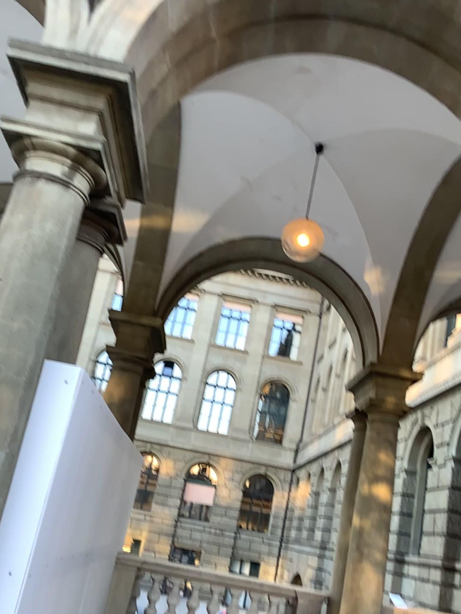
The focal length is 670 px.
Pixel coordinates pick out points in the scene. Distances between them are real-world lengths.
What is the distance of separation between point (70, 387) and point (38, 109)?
55.3 inches

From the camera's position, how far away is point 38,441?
3.21 meters

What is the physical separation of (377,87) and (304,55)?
59 cm

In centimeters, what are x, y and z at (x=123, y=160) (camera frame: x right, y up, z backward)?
(-60, 83, -384)

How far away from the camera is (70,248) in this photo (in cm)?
376

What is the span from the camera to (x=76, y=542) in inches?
178

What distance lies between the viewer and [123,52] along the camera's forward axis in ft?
11.7

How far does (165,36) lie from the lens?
3.88 m

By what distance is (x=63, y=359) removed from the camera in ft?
12.4

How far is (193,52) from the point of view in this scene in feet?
14.3

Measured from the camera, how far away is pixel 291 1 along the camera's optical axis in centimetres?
431

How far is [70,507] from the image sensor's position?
3.97 meters

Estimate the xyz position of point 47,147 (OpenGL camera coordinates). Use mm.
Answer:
(-892, 781, -3349)

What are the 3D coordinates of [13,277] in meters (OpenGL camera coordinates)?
(-1.00, 0.14, -3.15)
